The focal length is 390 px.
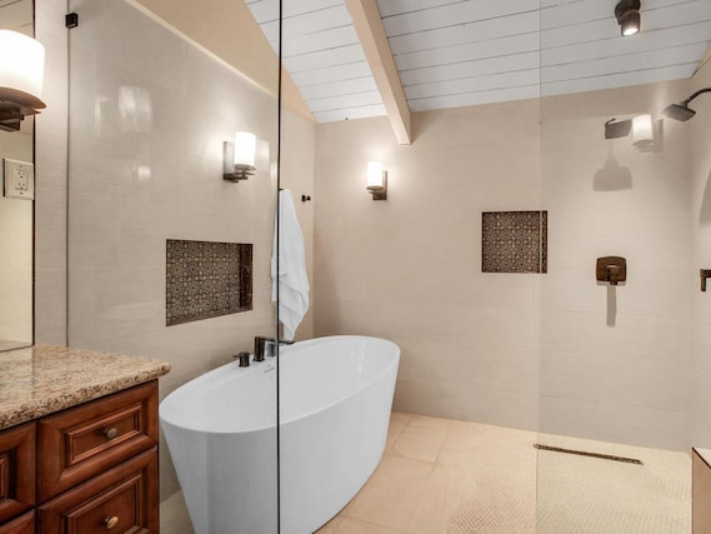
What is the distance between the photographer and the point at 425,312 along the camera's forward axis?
2.96 meters

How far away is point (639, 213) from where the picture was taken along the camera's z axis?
1.35 metres

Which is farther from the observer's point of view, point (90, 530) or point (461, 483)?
point (461, 483)

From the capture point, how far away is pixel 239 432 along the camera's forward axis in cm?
142

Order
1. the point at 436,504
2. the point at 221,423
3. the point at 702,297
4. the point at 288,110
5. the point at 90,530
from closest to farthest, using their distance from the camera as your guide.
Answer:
the point at 90,530, the point at 702,297, the point at 221,423, the point at 436,504, the point at 288,110

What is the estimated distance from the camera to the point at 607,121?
1.47 meters

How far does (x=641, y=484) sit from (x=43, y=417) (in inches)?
70.2

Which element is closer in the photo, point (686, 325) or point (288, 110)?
point (686, 325)

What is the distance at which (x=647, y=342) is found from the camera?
4.44ft

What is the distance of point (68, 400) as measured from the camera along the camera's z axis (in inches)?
33.6

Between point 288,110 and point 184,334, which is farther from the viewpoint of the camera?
point 288,110

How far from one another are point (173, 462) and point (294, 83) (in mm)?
2394

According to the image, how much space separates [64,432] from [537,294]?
2.59 meters

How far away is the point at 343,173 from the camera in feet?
9.96

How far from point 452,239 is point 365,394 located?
1409mm

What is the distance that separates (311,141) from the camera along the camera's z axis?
2997mm

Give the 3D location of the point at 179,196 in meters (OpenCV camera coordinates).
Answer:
(-0.59, -0.24, 1.32)

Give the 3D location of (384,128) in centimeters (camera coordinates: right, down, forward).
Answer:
(22, -107, 299)

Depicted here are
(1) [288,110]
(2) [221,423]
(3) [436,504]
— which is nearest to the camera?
(2) [221,423]

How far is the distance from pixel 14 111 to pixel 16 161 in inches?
5.8

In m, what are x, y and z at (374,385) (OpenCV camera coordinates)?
(0.10, 0.64, 2.08)

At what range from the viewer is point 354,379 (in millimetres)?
2815

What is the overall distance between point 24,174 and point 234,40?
83cm
